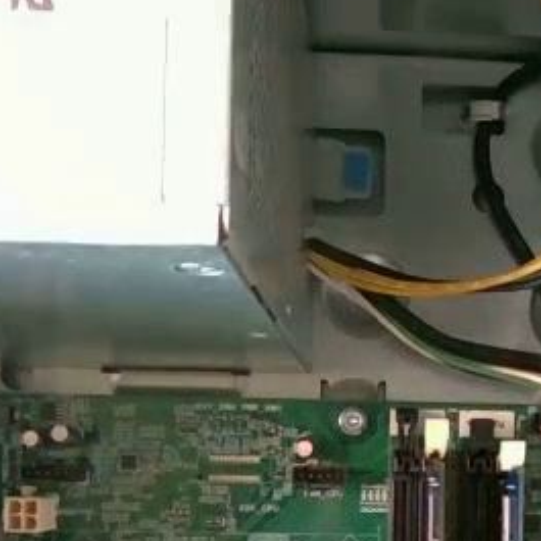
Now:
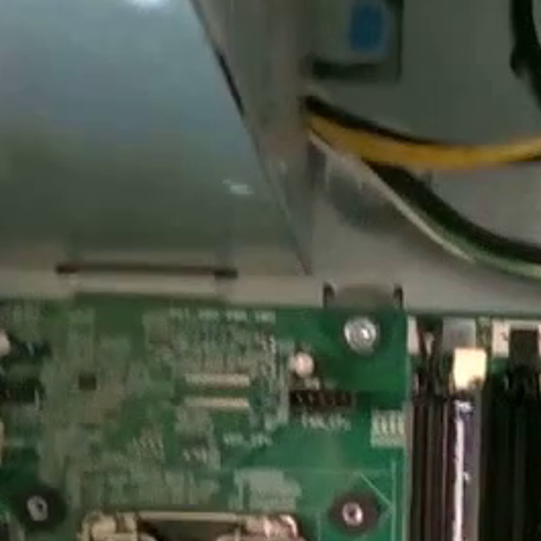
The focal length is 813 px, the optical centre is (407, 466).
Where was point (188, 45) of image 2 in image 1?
[234, 287]
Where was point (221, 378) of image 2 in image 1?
[237, 459]
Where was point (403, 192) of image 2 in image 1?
[385, 312]
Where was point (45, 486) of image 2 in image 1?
out of view
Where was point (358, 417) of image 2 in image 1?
[349, 489]
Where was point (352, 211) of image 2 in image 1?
[344, 319]
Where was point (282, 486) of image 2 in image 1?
out of view
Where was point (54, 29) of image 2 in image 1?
[151, 283]
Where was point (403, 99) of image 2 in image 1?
[385, 228]
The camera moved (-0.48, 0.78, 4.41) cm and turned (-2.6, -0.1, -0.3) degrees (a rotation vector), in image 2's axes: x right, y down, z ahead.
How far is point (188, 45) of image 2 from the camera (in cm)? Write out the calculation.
Match in image 1: (234, 287)
Lens distortion: small
Without the rotation = (234, 287) rotated by (2.6, 0.1, 0.3) degrees = (235, 247)
Disparity in y = 247 - 45 = 202 px
Pixels from centre = 247 - 466 = -219 px
Depth = (focal length * move down - pixels from centre * move ahead) / disparity = (813 * 0.78 - (-219) * 4.41) / 202 = (634.14 - (-965.79)) / 202 = 1599.93 / 202 = 7.9 cm
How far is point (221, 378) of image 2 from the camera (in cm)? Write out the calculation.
Match in image 1: (237, 459)
Lens distortion: small
Without the rotation = (237, 459) rotated by (2.6, 0.1, 0.3) degrees = (238, 421)
Disparity in y = 421 - 378 = 43 px
Pixels from centre = 421 - 466 = -45 px
Depth = (focal length * move down - pixels from centre * move ahead) / disparity = (813 * 0.78 - (-45) * 4.41) / 43 = (634.14 - (-198.45)) / 43 = 832.59 / 43 = 19.4 cm
